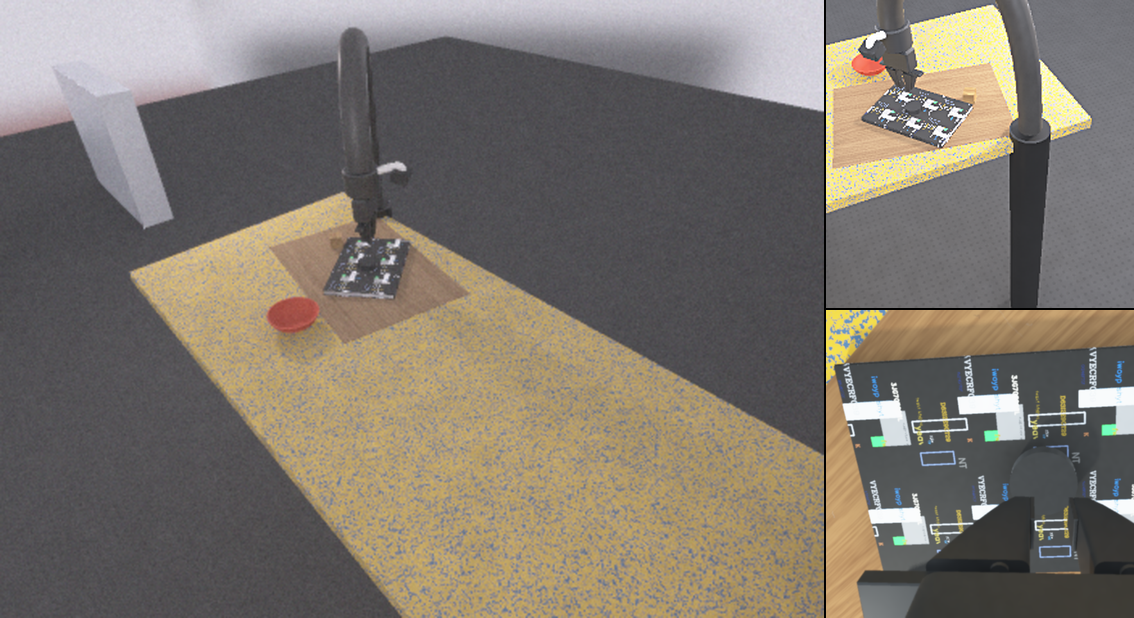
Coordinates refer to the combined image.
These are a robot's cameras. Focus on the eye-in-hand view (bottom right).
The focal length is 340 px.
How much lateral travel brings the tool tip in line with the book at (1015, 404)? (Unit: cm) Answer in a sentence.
The arm's lateral step to align the jaws with the book at (1015, 404) is 1.8 cm to the left.
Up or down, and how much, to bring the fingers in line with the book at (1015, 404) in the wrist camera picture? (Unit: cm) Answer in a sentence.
Relative to where the jaws point in the wrist view, the book at (1015, 404) is 3.2 cm up.
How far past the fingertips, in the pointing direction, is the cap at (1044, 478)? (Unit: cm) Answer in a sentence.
The fingertips would come level with the cap at (1044, 478) after a forward move of 5.5 cm.
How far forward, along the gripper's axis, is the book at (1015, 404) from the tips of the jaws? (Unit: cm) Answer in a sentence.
The axial distance from the jaws to the book at (1015, 404) is 6.9 cm.
